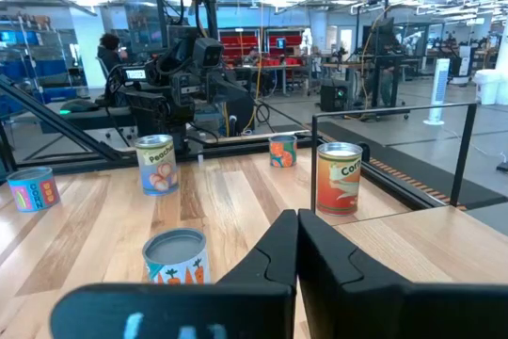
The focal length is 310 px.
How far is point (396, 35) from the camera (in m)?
4.296
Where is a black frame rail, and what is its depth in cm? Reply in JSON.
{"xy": [456, 187], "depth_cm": 39.5}
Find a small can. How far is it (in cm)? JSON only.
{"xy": [340, 154], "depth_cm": 44.9}
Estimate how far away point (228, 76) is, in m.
0.591
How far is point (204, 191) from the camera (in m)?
0.566
